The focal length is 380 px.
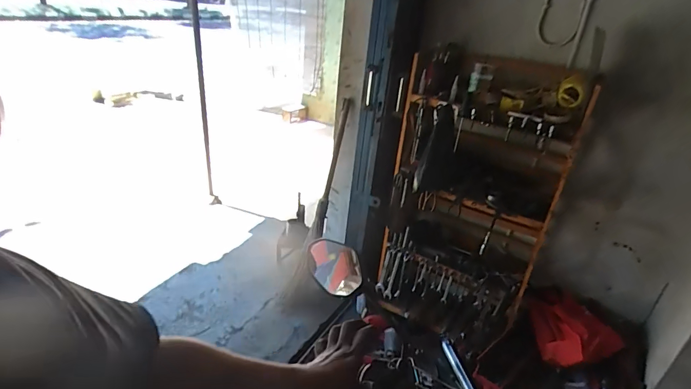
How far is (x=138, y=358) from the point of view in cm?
34.3

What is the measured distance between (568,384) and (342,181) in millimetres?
1261

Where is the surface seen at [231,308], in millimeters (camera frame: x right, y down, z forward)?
(-559, 559, 1878)

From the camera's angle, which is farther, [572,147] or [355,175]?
[355,175]

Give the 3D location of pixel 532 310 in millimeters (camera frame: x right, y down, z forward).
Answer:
(773, 481, 1578)

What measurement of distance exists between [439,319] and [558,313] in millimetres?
479

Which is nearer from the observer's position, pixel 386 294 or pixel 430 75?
pixel 430 75

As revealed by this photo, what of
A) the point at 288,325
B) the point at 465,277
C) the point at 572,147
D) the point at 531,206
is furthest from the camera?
the point at 288,325

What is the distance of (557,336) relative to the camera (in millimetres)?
1496

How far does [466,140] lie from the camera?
59.89 inches

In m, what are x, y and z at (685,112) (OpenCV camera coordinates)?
(1.228, -0.296, 1.380)

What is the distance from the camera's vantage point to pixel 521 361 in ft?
4.98

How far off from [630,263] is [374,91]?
126.1 cm

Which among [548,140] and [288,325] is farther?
[288,325]

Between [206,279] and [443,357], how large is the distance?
124.0 centimetres

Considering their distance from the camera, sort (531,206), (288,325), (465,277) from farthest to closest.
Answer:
(288,325)
(465,277)
(531,206)

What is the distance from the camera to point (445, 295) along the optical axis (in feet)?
5.60

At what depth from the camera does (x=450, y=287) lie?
5.610 feet

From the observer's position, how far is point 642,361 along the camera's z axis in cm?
140.5

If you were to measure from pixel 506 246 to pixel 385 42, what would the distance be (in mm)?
1104

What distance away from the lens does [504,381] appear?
151.2cm

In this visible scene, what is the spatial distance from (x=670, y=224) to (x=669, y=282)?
229 mm

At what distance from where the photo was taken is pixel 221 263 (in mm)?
2108
